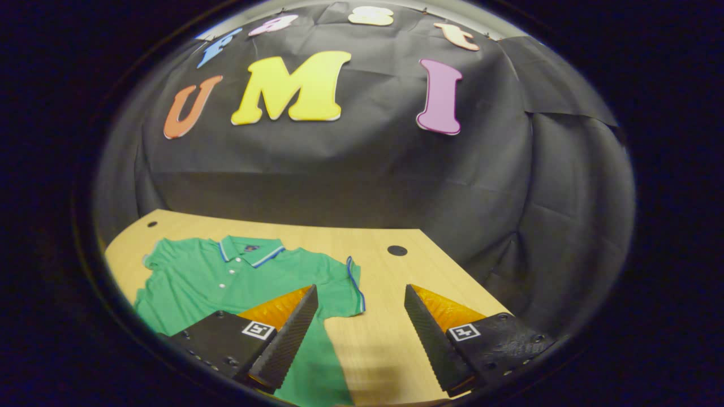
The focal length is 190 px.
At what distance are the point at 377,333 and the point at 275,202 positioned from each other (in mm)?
455

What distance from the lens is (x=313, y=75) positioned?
38.3 centimetres

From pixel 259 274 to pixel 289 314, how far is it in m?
0.251

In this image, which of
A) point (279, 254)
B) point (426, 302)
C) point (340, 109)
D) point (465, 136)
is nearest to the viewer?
point (426, 302)

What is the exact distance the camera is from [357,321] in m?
0.224

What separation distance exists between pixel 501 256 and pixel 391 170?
60.8 centimetres

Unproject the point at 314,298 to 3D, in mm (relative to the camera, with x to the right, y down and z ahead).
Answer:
(-42, 88, 134)

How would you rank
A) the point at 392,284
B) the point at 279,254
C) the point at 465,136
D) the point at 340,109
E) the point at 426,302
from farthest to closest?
1. the point at 465,136
2. the point at 340,109
3. the point at 279,254
4. the point at 392,284
5. the point at 426,302

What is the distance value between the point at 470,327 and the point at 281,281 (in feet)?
1.005

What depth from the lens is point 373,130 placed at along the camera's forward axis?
0.446 meters

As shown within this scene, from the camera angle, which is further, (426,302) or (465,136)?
(465,136)

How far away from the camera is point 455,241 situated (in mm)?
581

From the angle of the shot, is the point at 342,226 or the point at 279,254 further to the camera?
the point at 342,226

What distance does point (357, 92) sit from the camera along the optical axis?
41.6 cm

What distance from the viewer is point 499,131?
0.459m

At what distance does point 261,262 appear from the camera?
12.44 inches

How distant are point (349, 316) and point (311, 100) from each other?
22.56 inches

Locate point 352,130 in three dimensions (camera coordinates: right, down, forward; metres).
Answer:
(-0.029, -0.236, 0.443)

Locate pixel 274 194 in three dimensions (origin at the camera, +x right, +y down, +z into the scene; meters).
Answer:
(-0.255, -0.045, 0.475)

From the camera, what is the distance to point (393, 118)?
44.0 centimetres

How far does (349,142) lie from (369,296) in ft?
1.353

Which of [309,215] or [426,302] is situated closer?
[426,302]

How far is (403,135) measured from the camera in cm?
45.9
